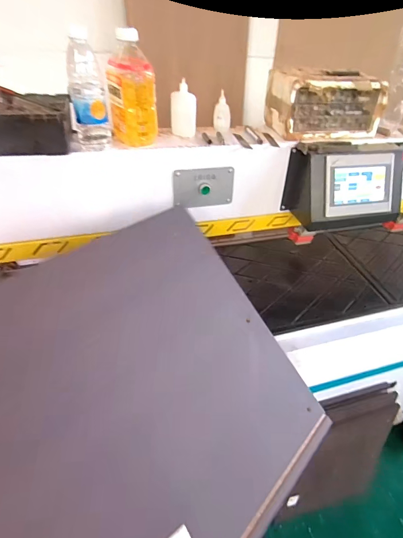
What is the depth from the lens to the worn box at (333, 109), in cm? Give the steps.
Edge pixels: (265, 104), (386, 104)
True size parallel to the image plane: about 31.4 cm
Size in the image = 386 - 265 = 121 px
Focal length: about 340 px
Distance = focal length * true size / size in the image = 340 * 31.4 / 121 = 88.2 cm
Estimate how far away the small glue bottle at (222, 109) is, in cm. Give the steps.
Edge pixels: (222, 89), (221, 133)
True size parallel to the image plane: about 11.0 cm
Size in the image = sqrt((222 - 221)^2 + (133 - 89)^2) = 44 px
Distance = focal length * true size / size in the image = 340 * 11.0 / 44 = 85.0 cm
